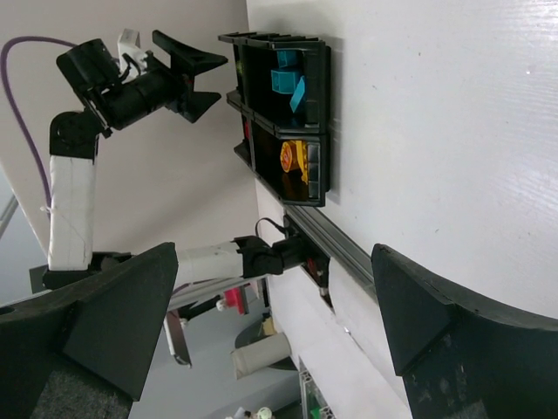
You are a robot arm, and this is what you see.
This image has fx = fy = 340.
How far are pixel (432,323) and pixel (252,293) from each other in mm?
1692
Between pixel (399,61) and pixel (266,357), which is nearer the lens?
pixel (399,61)
What's the camera's distance to pixel (444,152) in mm?
328
Compared with pixel (208,396), is pixel (252,293) closer to the camera? Yes or no?
yes
please estimate depth for pixel (432,323)
Measure in mm.
87
Say the depth of pixel (286,19). Measure in mm.
555
